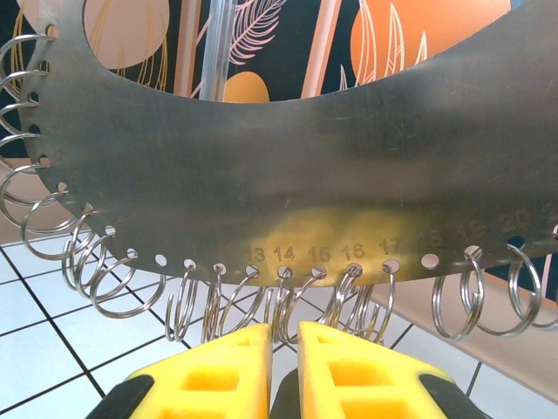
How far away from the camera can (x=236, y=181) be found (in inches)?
4.17

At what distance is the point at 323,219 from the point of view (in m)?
0.103

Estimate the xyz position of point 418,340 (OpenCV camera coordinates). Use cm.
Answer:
(20.4, 18.5, 50.1)

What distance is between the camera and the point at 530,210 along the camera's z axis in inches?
3.45

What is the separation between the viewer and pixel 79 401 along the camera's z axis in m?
0.313

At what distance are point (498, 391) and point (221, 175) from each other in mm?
502

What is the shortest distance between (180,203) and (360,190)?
0.057m

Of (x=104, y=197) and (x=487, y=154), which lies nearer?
(x=487, y=154)

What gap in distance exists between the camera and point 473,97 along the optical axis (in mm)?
87

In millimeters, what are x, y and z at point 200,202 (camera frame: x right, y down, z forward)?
(-25, -3, 110)

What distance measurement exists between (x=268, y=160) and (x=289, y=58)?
0.630m

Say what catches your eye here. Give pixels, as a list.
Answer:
- metal keyring [284,301]

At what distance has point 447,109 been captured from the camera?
0.292ft

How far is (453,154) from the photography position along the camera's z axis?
0.091 metres

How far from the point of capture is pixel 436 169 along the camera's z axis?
93mm

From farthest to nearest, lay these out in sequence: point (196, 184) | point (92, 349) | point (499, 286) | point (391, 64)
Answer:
point (391, 64)
point (499, 286)
point (92, 349)
point (196, 184)

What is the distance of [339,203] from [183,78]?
2.405ft

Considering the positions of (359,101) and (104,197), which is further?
(104,197)
